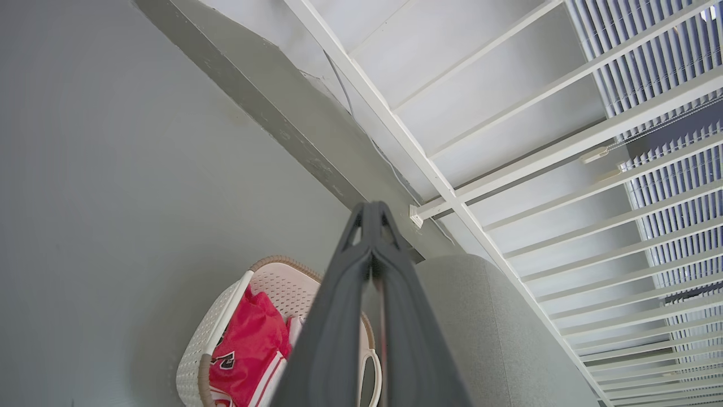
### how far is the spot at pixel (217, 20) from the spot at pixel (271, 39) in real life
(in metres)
Somewhere around 0.174 metres.

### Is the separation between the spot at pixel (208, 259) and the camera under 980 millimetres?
Yes.

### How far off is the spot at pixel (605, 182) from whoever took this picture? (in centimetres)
Depth: 85.8 centimetres.

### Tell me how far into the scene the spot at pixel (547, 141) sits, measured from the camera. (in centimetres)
Roughly 100.2 centimetres.

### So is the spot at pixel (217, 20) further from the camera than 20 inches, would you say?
Yes.

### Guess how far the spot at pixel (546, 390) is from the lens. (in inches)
Roughly 20.0 inches from the viewpoint.

